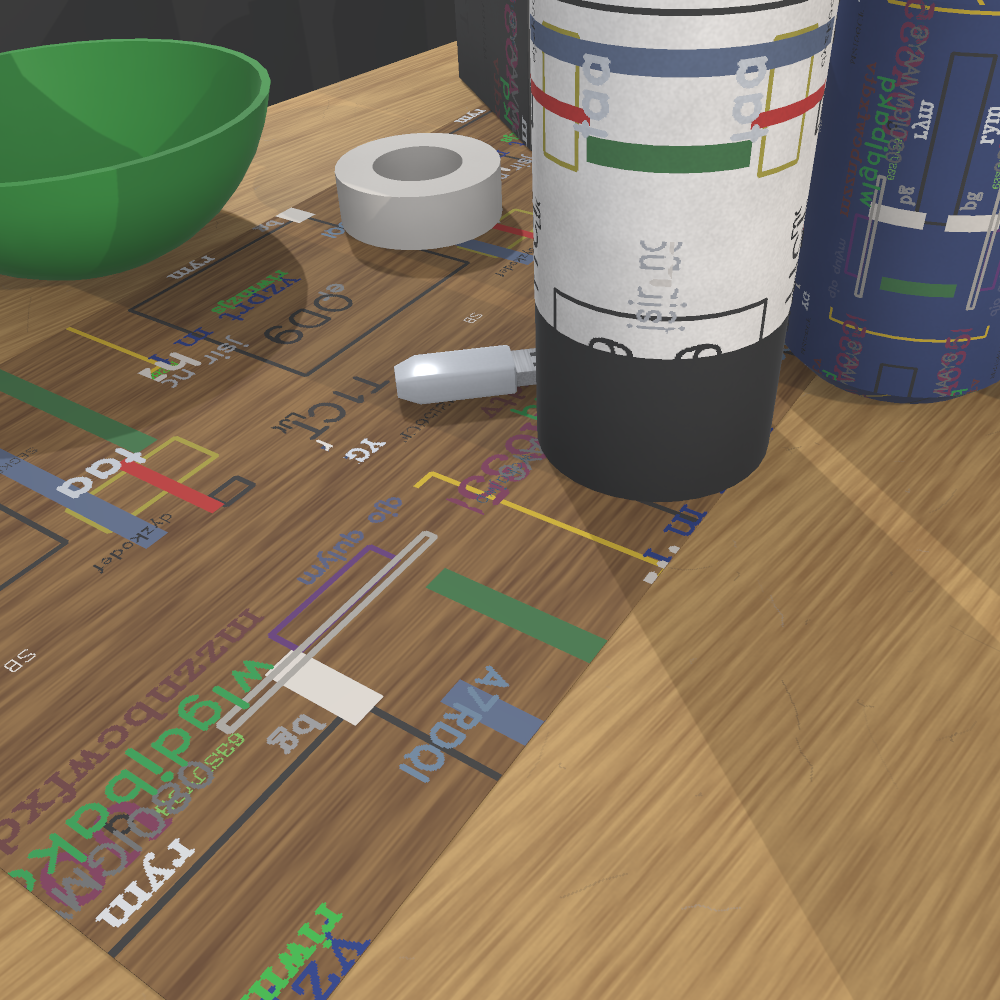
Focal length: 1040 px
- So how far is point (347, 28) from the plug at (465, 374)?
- About 67.7 cm
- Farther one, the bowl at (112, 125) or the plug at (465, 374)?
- The bowl
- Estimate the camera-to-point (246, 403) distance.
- About 29.0 cm
